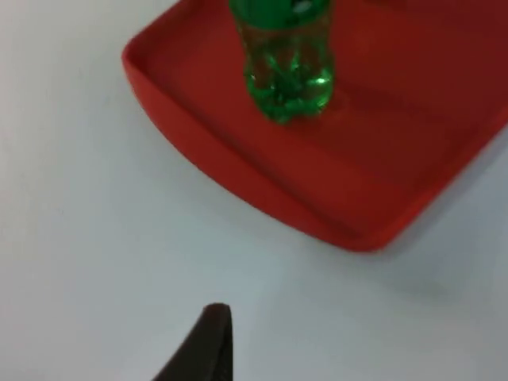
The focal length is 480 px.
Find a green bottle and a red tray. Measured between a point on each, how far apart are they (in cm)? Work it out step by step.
Green bottle: pixel (284, 33), depth ≈ 26.3 cm
Red tray: pixel (348, 175), depth ≈ 31.8 cm
Offset across the image ≈ 8.6 cm
Depth offset = 31.8 - 26.3 = 5.5 cm
Straight-line distance = sqrt(offset across the image^2 + depth offset^2) = sqrt(8.6^2 + 5.5^2) = 10.2 cm
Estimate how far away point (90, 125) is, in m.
0.372
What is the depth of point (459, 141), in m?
0.317
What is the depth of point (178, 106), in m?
0.352
